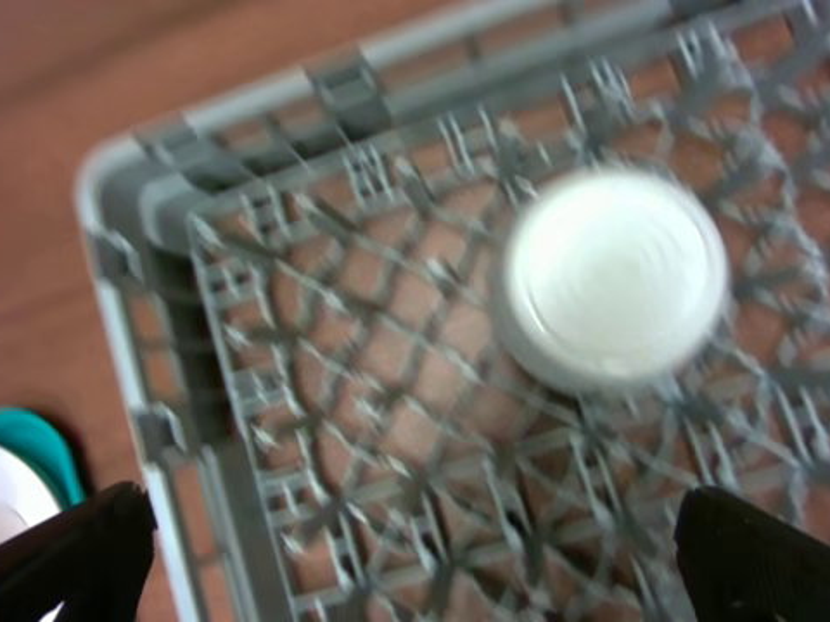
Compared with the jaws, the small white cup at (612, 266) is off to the right.
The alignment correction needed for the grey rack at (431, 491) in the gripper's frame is 1.0 cm to the right and 17.3 cm down.
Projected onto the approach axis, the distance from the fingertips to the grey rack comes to 19.4 cm.
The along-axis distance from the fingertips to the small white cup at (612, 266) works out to 16.7 cm.
